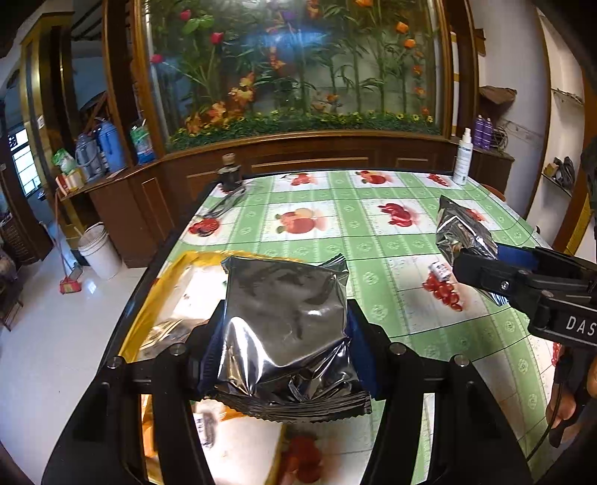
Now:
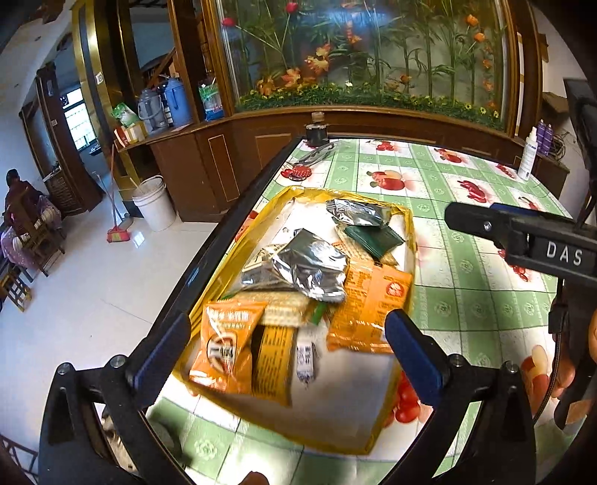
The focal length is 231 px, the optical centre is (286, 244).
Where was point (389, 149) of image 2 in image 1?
[305, 182]
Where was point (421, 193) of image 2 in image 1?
[332, 231]
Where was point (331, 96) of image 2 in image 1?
[257, 126]
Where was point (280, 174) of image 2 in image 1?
[188, 230]
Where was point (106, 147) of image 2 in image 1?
[50, 194]
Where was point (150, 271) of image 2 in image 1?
[103, 322]
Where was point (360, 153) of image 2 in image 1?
[273, 192]
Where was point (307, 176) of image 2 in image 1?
[214, 229]
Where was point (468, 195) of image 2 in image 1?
[390, 221]
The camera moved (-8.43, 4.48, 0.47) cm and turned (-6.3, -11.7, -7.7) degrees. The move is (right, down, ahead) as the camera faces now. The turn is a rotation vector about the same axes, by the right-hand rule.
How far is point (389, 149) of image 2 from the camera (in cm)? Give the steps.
Same point in image 1: (305, 182)
Lens distortion: too large to triangulate
Estimated depth ≈ 52.2 cm
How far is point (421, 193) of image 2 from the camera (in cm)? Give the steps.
Same point in image 1: (332, 231)
Lens distortion: too large to triangulate
Estimated depth ≈ 36.5 cm
